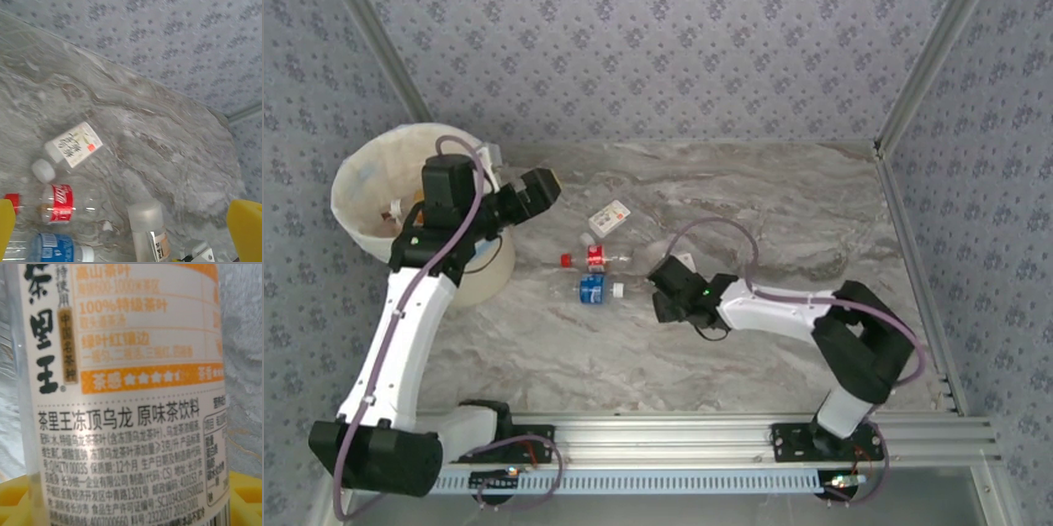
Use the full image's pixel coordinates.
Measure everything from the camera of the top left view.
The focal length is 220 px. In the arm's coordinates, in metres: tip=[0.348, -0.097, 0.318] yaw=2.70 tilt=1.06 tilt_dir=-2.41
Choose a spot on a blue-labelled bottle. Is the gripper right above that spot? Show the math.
Blue-labelled bottle: at (57, 248)
Where the gripper would land: (4, 235)
Error right in the picture ≈ 0.062 m
Error up in the picture ≈ -0.017 m
Picture right, in the arm's axes = (cos(yaw), sin(yaw)) = (cos(2.70), sin(2.70)) = (-0.904, 0.427)
Picture up, in the arm's axes = (-sin(yaw), cos(yaw)) = (-0.427, -0.904)
Move = error right × picture right + error up × picture up = 0.062 × (-0.904, 0.427) + (-0.017) × (-0.427, -0.904) = (-0.049, 0.042) m
New position = tip + move = (0.348, -0.097) + (-0.049, 0.042) = (0.299, -0.055) m
Distance to move = √((-0.049)² + 0.042²) = 0.065 m
Lined up (within 0.02 m)? 0.065 ≥ 0.02, so no
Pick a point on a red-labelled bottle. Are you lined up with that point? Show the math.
Red-labelled bottle: at (57, 203)
Where the gripper would land: (4, 235)
Error right in the picture ≈ 0.054 m
Error up in the picture ≈ 0.042 m
Picture right, in the arm's axes = (cos(yaw), sin(yaw)) = (cos(2.70), sin(2.70)) = (-0.904, 0.427)
Picture up, in the arm's axes = (-sin(yaw), cos(yaw)) = (-0.427, -0.904)
Move = error right × picture right + error up × picture up = 0.054 × (-0.904, 0.427) + 0.042 × (-0.427, -0.904) = (-0.067, -0.015) m
New position = tip + move = (0.348, -0.097) + (-0.067, -0.015) = (0.281, -0.112) m
Distance to move = √((-0.067)² + (-0.015)²) = 0.069 m
Lined up (within 0.02 m)? 0.069 ≥ 0.02, so no
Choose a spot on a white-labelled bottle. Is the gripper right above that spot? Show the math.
White-labelled bottle: at (73, 148)
Where the gripper would land: (4, 235)
Error right in the picture ≈ 0.073 m
Error up in the picture ≈ 0.138 m
Picture right, in the arm's axes = (cos(yaw), sin(yaw)) = (cos(2.70), sin(2.70)) = (-0.904, 0.427)
Picture up, in the arm's axes = (-sin(yaw), cos(yaw)) = (-0.427, -0.904)
Move = error right × picture right + error up × picture up = 0.073 × (-0.904, 0.427) + 0.138 × (-0.427, -0.904) = (-0.125, -0.094) m
New position = tip + move = (0.348, -0.097) + (-0.125, -0.094) = (0.223, -0.191) m
Distance to move = √((-0.125)² + (-0.094)²) = 0.156 m
Lined up (within 0.02 m)? 0.156 ≥ 0.02, so no
